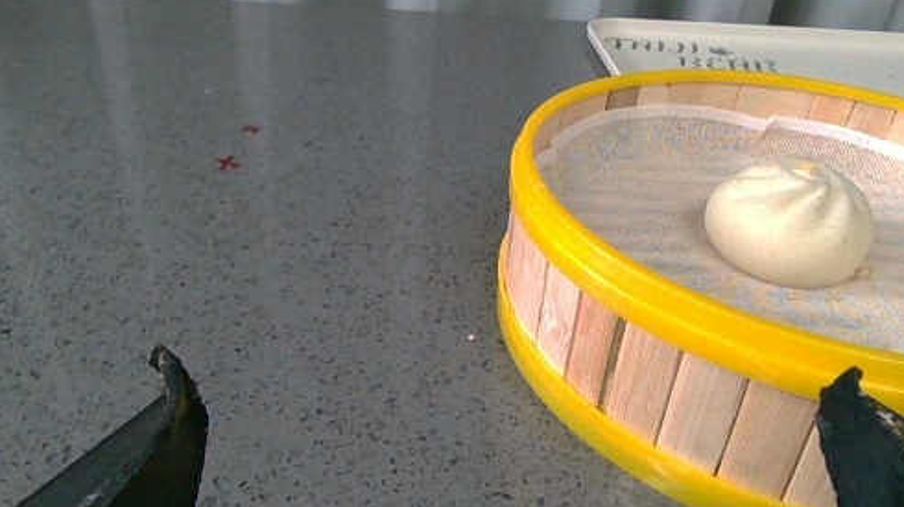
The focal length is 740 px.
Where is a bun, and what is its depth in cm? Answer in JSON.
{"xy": [786, 224], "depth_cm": 26.2}
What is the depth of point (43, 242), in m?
0.329
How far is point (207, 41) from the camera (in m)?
0.600
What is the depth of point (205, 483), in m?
0.218
